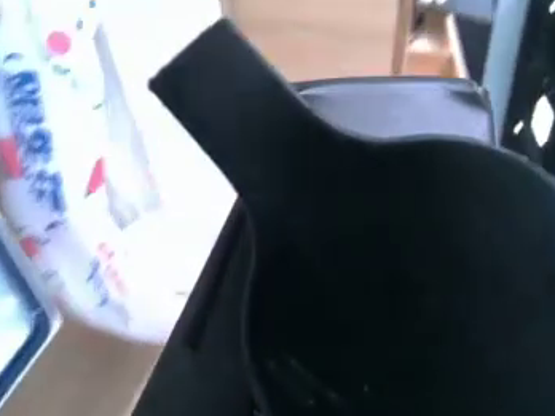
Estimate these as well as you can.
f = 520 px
Is it the case that the spot at (x=179, y=180) is closer to the camera than the spot at (x=45, y=384)?
A: Yes B: No
Answer:
B
Could you work out the distance between the spot at (x=158, y=18) and the spot at (x=45, y=384)?
A: 311mm B: 162mm
Answer:
A
Depth check: which is nearer the camera, the spot at (x=13, y=56) or the spot at (x=181, y=3)?
A: the spot at (x=181, y=3) B: the spot at (x=13, y=56)
Answer:
B
Say the depth of the spot at (x=158, y=18).
A: 438mm B: 203mm
Answer:
A
What's the distance to the spot at (x=90, y=225) from the camera position?
A: 772mm B: 372mm
Answer:
B
What distance is the spot at (x=45, y=220) from the camera at?
A: 898mm B: 238mm C: 577mm D: 370mm
Answer:
D
Calculate the distance from the spot at (x=181, y=3) to the spot at (x=179, y=180).
A: 349mm B: 722mm C: 169mm
Answer:
C
